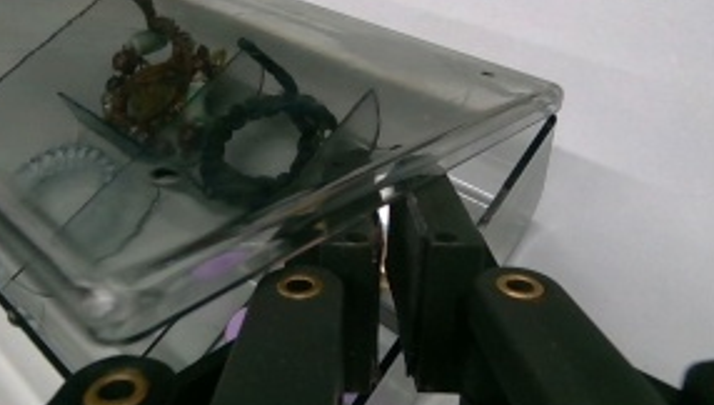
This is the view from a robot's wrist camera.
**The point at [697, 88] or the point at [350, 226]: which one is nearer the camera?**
The point at [350, 226], it seems.

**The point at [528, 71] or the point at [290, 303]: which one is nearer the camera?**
The point at [290, 303], it seems.

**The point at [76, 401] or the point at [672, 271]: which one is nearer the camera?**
The point at [76, 401], it seems.

